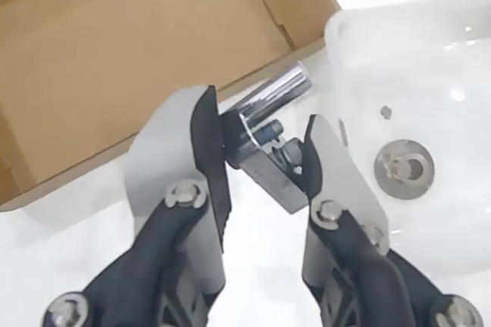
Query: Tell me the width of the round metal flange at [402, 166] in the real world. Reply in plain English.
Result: To grasp the round metal flange at [402, 166], the gripper must open about 5.9 cm.
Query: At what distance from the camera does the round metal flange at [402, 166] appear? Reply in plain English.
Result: The depth of the round metal flange at [402, 166] is 33.3 cm.
